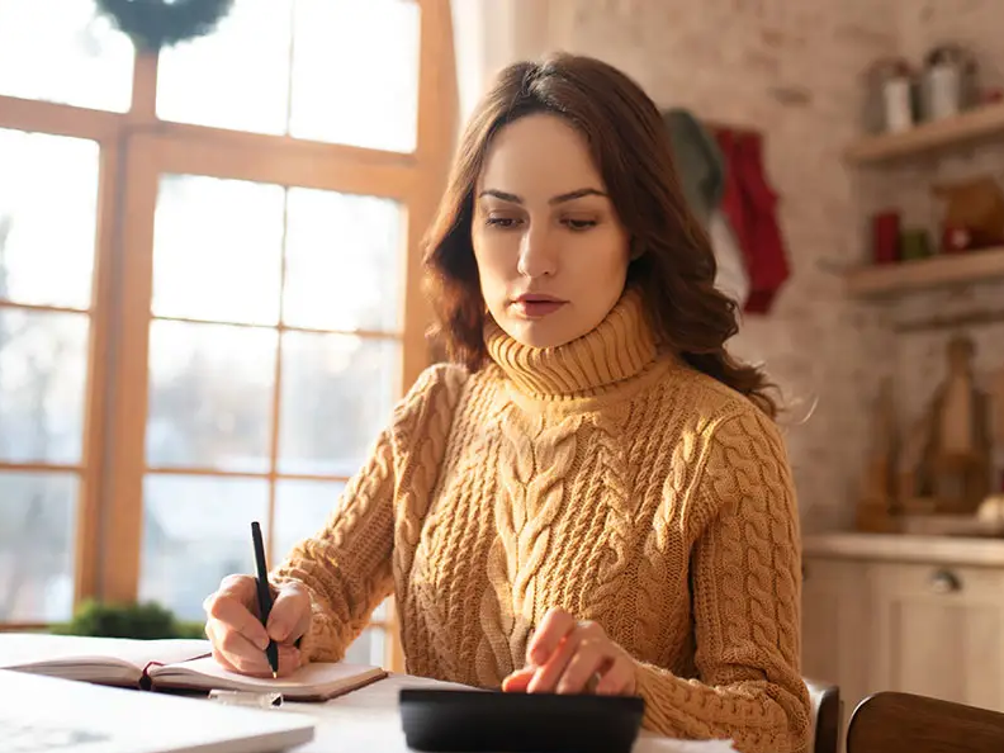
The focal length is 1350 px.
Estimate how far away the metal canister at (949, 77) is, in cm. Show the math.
Opposite edges: (948, 43), (948, 117)
Physical size ≈ 22.6 cm
Size in pixels = 117 - 43 = 74 px
Distance from the camera = focal length · physical size / size in pixels = 1350 · 22.6 / 74 = 412.3 cm
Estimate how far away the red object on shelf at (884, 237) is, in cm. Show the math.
Opposite edges: (886, 210), (886, 264)
Physical size ≈ 17.4 cm
Size in pixels = 264 - 210 = 54 px
Distance from the camera = focal length · physical size / size in pixels = 1350 · 17.4 / 54 = 435.0 cm
